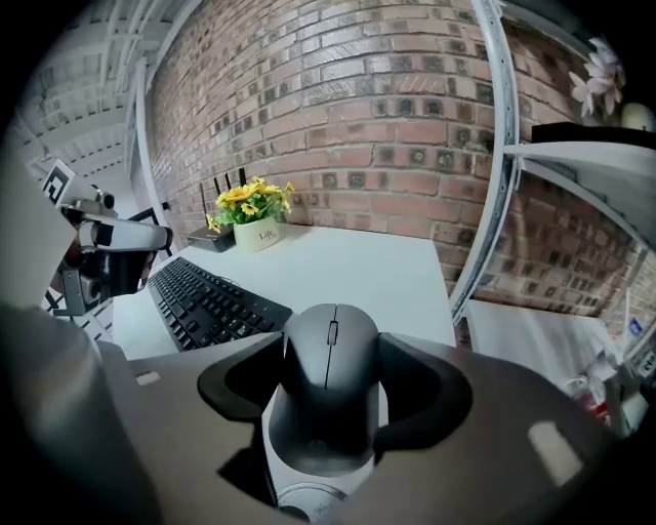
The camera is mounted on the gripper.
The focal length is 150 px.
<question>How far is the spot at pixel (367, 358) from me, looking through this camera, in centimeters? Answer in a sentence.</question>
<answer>The spot at pixel (367, 358) sits 9.6 cm from the camera.</answer>
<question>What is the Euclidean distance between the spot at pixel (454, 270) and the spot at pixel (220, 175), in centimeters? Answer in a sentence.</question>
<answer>The real-world distance between the spot at pixel (454, 270) and the spot at pixel (220, 175) is approximately 99.7 cm.</answer>
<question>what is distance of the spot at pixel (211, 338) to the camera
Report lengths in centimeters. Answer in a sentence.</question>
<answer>From the lens, the spot at pixel (211, 338) is about 14.6 cm away.</answer>
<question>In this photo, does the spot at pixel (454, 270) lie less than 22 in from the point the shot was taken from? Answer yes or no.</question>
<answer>Yes</answer>
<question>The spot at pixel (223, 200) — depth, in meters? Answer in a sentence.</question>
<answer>The spot at pixel (223, 200) appears at a camera distance of 0.321 m.</answer>
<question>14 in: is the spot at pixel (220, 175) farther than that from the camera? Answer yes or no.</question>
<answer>Yes</answer>
